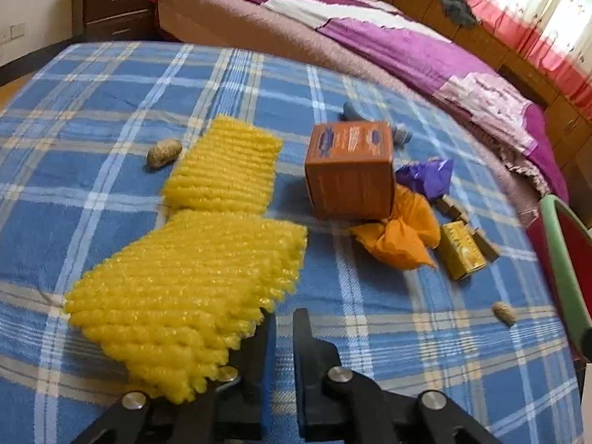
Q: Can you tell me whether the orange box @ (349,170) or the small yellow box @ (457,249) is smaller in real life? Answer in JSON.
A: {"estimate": "small yellow box"}
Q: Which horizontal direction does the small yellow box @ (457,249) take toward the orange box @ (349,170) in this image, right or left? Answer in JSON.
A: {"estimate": "left"}
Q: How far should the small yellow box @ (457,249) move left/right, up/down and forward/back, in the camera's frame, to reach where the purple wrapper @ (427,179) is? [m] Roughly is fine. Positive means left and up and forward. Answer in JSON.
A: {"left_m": 0.01, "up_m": 0.05, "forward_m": 0.02}
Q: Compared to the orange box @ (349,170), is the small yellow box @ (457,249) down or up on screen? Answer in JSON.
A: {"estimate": "down"}
